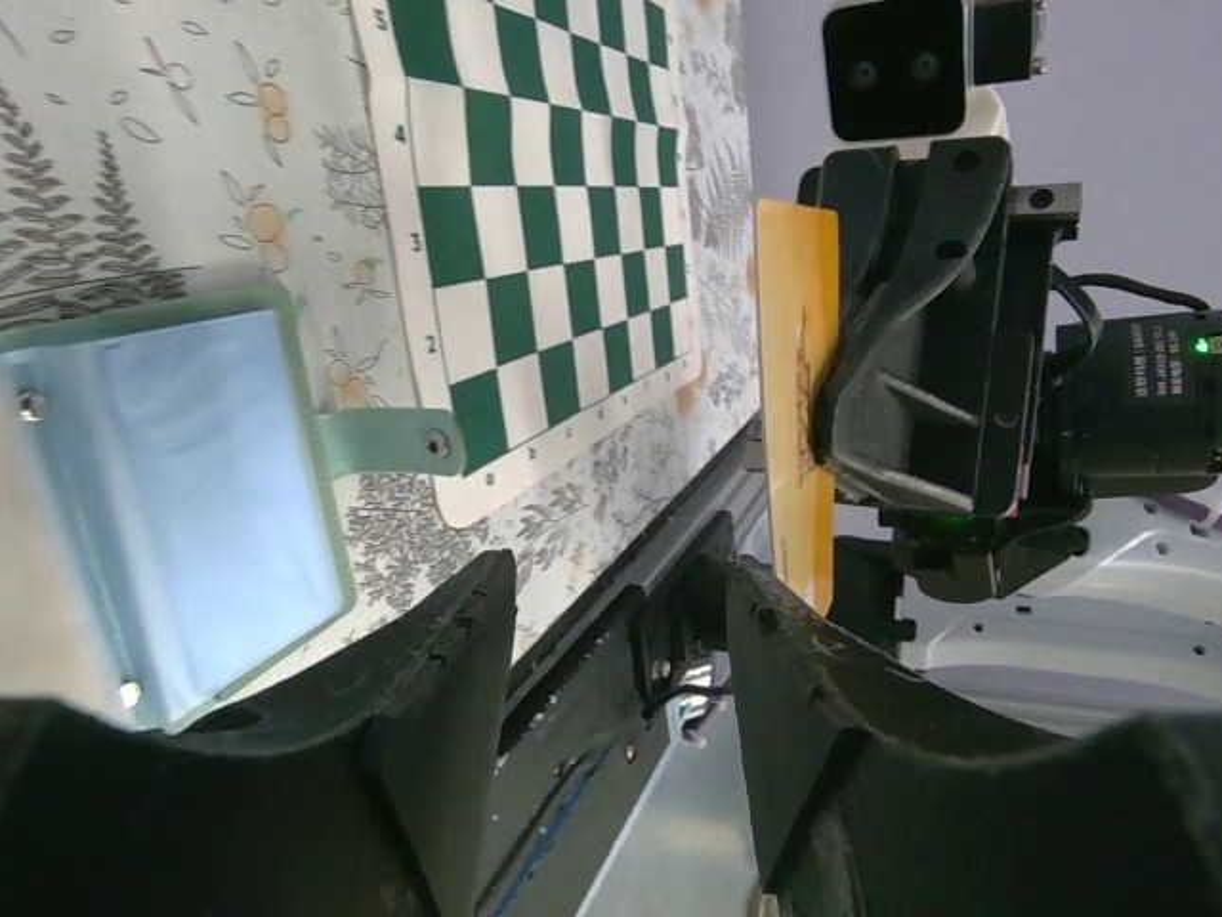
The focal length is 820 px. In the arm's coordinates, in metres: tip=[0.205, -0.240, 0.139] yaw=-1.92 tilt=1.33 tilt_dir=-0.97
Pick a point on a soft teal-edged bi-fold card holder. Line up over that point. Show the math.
Soft teal-edged bi-fold card holder: at (81, 530)
Going straight down, the gripper lands at: (153, 550)
Offset right in the picture ≈ -0.018 m
Offset up in the picture ≈ 0.005 m
Picture right, in the arm's axes = (cos(yaw), sin(yaw)) = (cos(-1.92), sin(-1.92)) = (-0.342, -0.940)
Picture up, in the arm's axes = (-sin(yaw), cos(yaw)) = (0.940, -0.342)
Move = offset right * picture right + offset up * picture up = -0.018 * (-0.342, -0.940) + 0.005 * (0.940, -0.342) = (0.011, 0.015) m
Goal = tip + move = (0.205, -0.240) + (0.011, 0.015) = (0.216, -0.225) m
Length of the move = sqrt(0.011^2 + 0.015^2) = 0.019 m
Lined up already (within 0.02 m)? 0.019 < 0.02, so yes
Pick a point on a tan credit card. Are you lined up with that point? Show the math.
Tan credit card: at (795, 228)
Going straight down, the gripper lands at: (153, 550)
Offset right in the picture ≈ 0.001 m
Offset up in the picture ≈ 0.059 m
Picture right, in the arm's axes = (cos(yaw), sin(yaw)) = (cos(-1.92), sin(-1.92)) = (-0.342, -0.940)
Picture up, in the arm's axes = (-sin(yaw), cos(yaw)) = (0.940, -0.342)
Move = offset right * picture right + offset up * picture up = 0.001 * (-0.342, -0.940) + 0.059 * (0.940, -0.342) = (0.055, -0.021) m
Goal = tip + move = (0.205, -0.240) + (0.055, -0.021) = (0.260, -0.261) m
Length of the move = sqrt(0.055^2 + (-0.021)^2) = 0.059 m
Lined up (within 0.02 m)? 0.059 >= 0.02, so no
